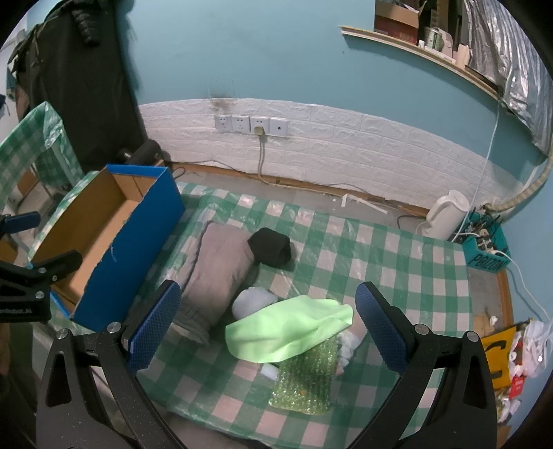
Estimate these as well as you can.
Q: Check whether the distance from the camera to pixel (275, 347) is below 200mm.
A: no
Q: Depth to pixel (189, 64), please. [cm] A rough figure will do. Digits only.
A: 63
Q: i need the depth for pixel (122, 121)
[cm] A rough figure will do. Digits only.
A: 82
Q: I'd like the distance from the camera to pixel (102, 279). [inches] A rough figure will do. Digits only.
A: 9
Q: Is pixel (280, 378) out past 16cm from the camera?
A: yes
